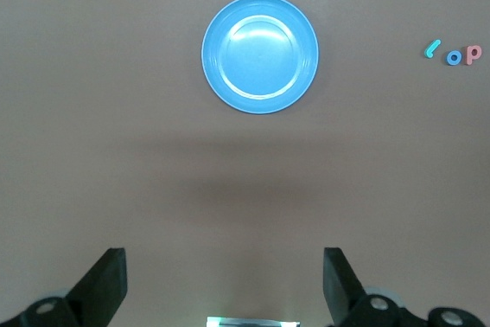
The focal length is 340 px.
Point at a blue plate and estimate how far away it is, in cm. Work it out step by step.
Location: (260, 51)
Edges: (202, 54), (318, 54)
Span in the image = 318 - 202 = 116 px
Physical span ≈ 19.6 cm
Depth = focal length · physical span / span in the image = 340 · 19.6 / 116 = 57.4 cm
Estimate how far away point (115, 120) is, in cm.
61.5
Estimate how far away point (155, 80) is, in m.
0.600
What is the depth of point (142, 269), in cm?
67.4
